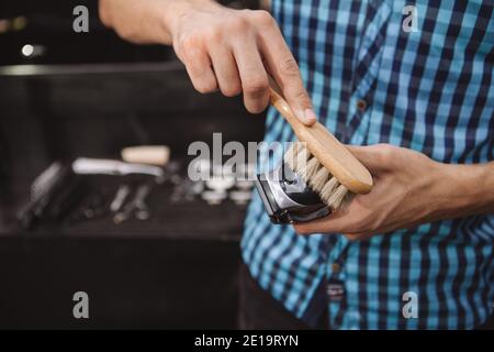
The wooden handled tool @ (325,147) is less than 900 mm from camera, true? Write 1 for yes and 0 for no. 1
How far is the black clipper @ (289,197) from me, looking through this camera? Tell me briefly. The camera is 737 mm from the black clipper @ (289,197).
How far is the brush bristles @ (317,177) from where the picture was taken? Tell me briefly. Estimated at 727 mm.
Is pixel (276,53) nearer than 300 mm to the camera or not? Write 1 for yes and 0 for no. 0
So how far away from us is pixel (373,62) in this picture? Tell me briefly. About 813 mm.
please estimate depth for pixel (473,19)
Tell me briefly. Estimated at 769 mm.
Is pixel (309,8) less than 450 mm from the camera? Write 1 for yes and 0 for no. 0
